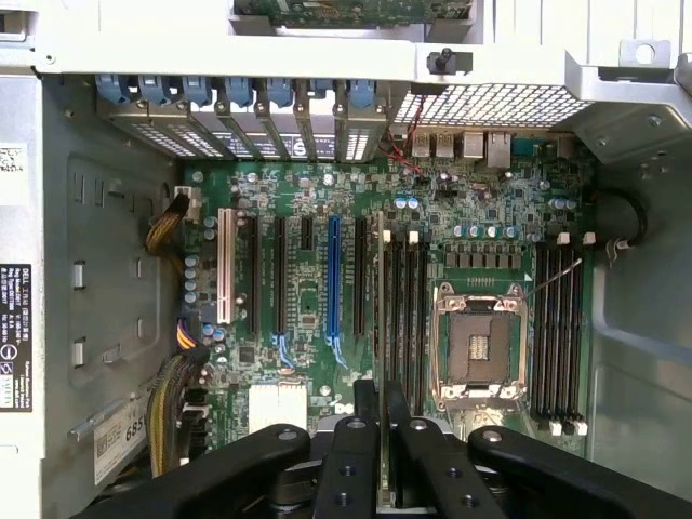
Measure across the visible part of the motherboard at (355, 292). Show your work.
Actual span: about 31.7 cm
Endpoints: (184, 290), (590, 297)
Span in pixels = sqrt((590 - 184)^2 + (297 - 290)^2) = 406 px
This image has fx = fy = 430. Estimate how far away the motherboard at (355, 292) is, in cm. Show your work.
Distance from the camera = focal length * actual span / span in pixels = 430 * 31.7 / 406 = 33.6 cm
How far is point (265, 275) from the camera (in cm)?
33.1
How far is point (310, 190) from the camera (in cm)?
33.0
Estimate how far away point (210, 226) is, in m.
0.321
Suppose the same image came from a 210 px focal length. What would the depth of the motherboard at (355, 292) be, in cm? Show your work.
Distance from the camera = focal length * actual span / span in pixels = 210 * 31.7 / 406 = 16.4 cm
